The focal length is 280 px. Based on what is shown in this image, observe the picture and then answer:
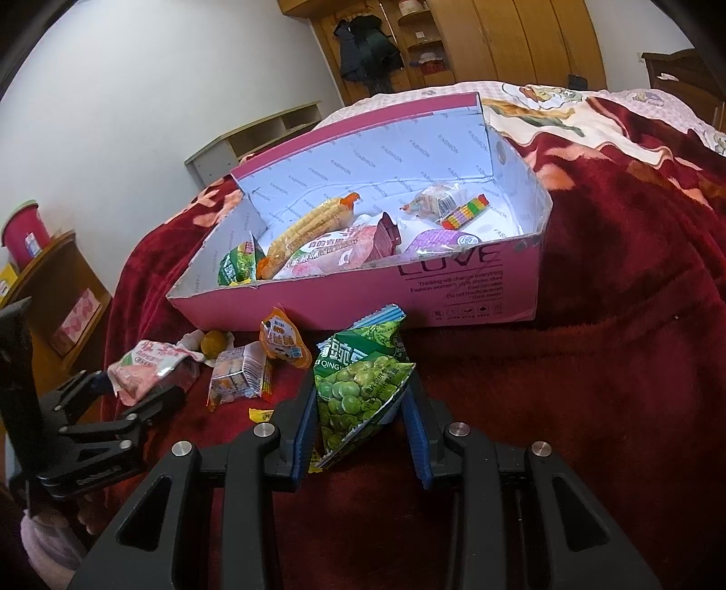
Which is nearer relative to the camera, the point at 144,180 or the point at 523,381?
the point at 523,381

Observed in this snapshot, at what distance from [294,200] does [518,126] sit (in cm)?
42.5

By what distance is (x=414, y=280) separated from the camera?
12.1cm

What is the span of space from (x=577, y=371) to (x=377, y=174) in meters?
0.24

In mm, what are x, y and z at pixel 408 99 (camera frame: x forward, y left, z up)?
(793, -159, 737)

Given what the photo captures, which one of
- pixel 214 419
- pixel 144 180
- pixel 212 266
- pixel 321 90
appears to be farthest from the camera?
pixel 321 90

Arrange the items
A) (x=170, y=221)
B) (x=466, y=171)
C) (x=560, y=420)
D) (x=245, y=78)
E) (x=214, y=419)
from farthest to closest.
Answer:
(x=245, y=78) > (x=170, y=221) > (x=466, y=171) > (x=214, y=419) > (x=560, y=420)

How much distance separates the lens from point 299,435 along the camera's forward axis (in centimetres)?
7.7

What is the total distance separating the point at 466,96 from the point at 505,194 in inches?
3.39

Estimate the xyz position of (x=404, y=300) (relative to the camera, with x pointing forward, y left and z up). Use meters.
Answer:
(0.131, -0.019, 0.002)

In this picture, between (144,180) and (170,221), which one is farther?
(144,180)

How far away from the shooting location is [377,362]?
10.6 centimetres

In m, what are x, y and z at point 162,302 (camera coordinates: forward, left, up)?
(0.252, 0.223, 0.003)

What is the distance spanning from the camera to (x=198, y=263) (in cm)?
23.8

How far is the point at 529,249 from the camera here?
0.321 ft

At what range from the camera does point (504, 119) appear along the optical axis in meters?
0.40

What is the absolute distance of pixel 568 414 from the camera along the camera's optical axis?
83 millimetres

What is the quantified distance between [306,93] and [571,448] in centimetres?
317.7

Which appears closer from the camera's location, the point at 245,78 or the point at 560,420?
the point at 560,420

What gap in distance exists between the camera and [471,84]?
2.317 feet

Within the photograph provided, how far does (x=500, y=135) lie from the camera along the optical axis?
162 mm

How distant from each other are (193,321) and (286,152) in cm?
18.7

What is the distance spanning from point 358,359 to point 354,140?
20.6 cm
